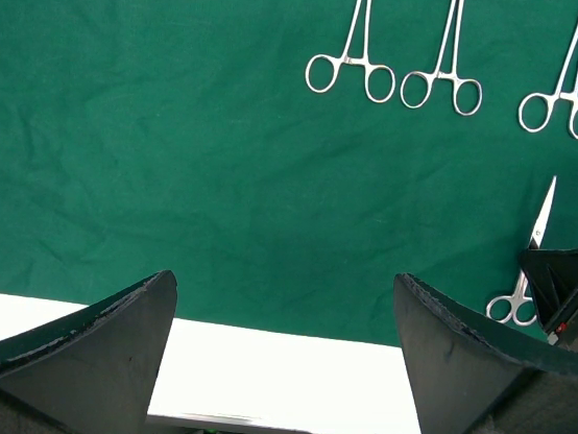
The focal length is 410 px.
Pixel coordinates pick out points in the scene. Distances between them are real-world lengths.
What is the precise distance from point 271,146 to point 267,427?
10.23 inches

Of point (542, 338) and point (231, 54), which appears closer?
point (231, 54)

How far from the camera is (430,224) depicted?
1.132ft

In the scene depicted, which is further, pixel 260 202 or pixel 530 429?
pixel 260 202

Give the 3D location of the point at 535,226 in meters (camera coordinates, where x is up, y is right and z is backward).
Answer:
(-0.008, 0.213, -0.347)

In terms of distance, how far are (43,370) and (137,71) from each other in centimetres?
28.7

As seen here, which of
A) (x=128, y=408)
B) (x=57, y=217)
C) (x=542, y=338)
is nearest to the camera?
(x=128, y=408)

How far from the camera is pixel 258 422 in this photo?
37.6 centimetres

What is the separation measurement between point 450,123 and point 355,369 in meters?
0.230

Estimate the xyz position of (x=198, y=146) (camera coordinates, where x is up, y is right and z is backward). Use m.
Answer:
(0.055, -0.071, -0.327)

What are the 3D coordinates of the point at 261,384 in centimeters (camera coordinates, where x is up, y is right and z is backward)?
(-15.3, -2.5, -36.9)

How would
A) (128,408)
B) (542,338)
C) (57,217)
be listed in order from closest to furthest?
1. (128,408)
2. (57,217)
3. (542,338)

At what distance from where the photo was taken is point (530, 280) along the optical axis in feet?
1.065

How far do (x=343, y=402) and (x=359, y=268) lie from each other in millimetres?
131

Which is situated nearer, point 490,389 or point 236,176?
point 490,389

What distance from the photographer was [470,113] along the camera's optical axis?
0.327 m

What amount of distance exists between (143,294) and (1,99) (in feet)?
0.938

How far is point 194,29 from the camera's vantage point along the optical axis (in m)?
0.311

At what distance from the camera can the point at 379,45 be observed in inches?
12.47

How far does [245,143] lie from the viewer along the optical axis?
0.328m

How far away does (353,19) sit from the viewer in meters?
0.312

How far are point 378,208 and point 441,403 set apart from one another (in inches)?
9.92

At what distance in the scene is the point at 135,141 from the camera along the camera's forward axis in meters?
0.325
